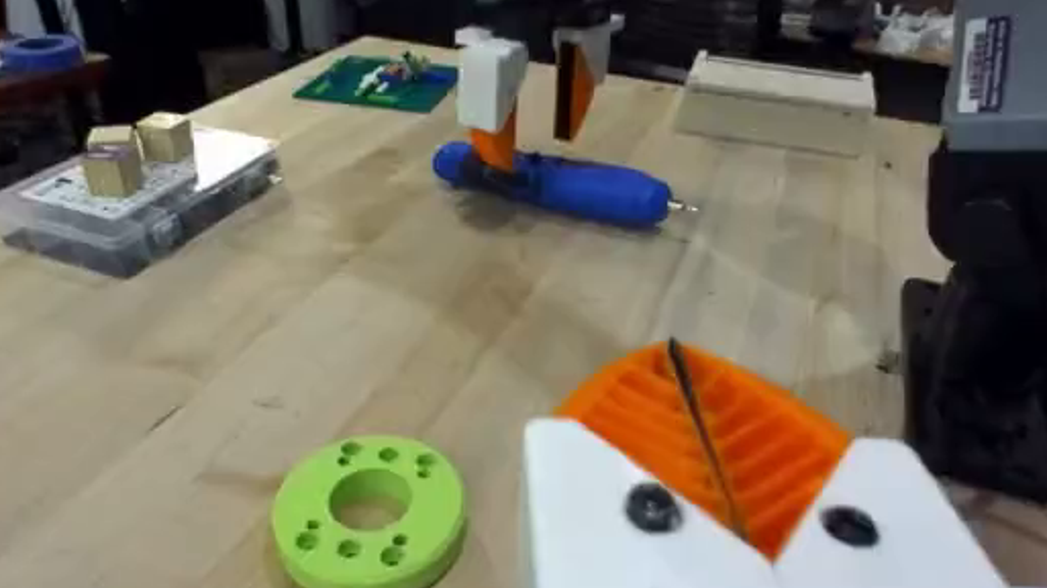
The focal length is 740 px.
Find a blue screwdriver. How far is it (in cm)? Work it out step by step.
Pixel: (603, 192)
Opposite edges: (433, 162), (694, 209)
Apparent size = √((694 − 433)² + (209 − 162)²) = 265 px
Physical size ≈ 23.3 cm
Depth = focal length × physical size ÷ apparent size = 740 × 23.3 ÷ 265 = 65.1 cm
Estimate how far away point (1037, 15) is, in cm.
32.5
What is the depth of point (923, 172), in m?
0.730
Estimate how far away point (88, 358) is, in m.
0.456
